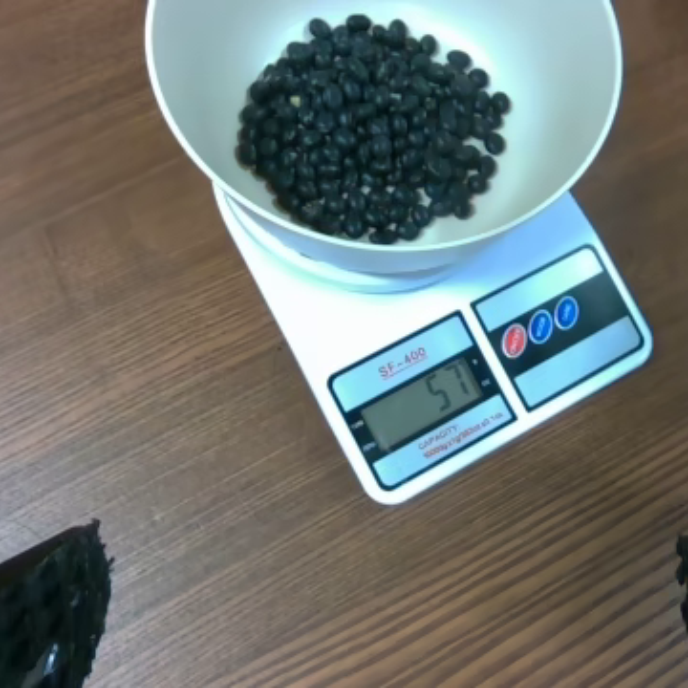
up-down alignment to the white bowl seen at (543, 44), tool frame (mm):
72 up
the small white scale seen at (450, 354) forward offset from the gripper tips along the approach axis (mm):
175
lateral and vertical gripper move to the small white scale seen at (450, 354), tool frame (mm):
18 right, 53 down
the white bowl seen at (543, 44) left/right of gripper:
right
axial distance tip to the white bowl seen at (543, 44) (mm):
222
